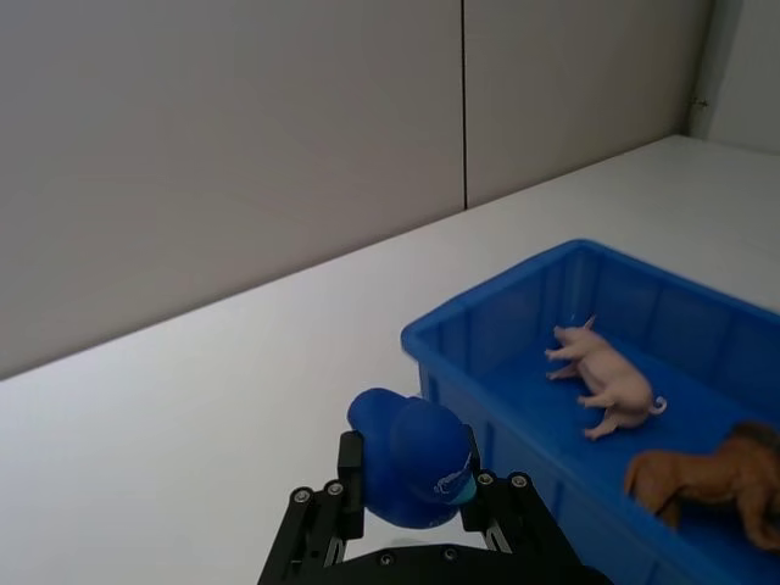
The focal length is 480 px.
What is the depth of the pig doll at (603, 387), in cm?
32.5
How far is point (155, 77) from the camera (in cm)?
37.1
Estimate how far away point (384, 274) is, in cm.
47.3
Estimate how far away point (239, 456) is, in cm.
30.4
